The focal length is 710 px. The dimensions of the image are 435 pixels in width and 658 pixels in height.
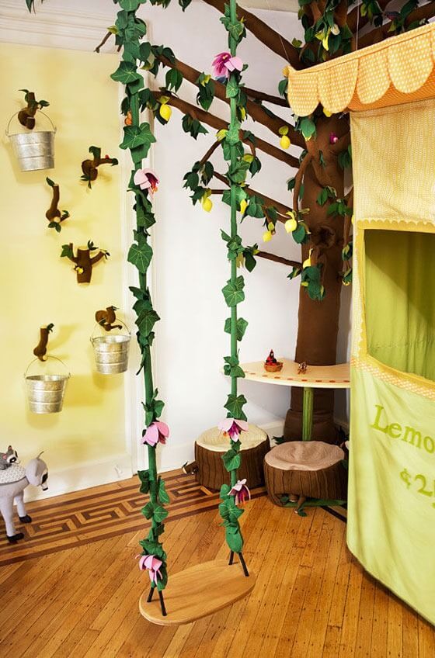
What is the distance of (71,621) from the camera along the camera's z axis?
2736mm

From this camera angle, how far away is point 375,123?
2.74 metres

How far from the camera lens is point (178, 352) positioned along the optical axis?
4129 millimetres

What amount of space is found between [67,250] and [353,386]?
5.42 ft

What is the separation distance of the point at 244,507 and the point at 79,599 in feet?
3.56

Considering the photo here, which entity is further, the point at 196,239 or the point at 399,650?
the point at 196,239

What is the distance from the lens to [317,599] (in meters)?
2.87

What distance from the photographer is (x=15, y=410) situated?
3.70 m

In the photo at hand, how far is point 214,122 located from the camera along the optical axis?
366 centimetres

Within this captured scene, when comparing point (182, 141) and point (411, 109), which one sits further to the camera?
point (182, 141)

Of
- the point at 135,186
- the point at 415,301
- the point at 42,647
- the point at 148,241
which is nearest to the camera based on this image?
the point at 135,186

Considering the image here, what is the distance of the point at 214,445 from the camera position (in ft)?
13.0

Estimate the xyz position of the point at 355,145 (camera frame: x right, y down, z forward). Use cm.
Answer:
(56, -74, 286)

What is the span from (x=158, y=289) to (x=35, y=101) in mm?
1186

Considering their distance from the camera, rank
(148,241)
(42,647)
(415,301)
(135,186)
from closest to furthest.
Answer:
(135,186) → (42,647) → (415,301) → (148,241)

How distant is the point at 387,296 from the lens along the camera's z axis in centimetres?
309

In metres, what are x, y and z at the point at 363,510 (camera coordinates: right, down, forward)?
(0.62, 0.77, 3.00)

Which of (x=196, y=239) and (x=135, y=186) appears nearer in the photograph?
(x=135, y=186)

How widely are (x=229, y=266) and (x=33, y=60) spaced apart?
1533 mm

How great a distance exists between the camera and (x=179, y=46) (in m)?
3.84

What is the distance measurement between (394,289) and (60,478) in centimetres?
206

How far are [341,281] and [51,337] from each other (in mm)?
1676

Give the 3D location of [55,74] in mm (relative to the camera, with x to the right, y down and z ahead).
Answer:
(-819, -1286, 3570)
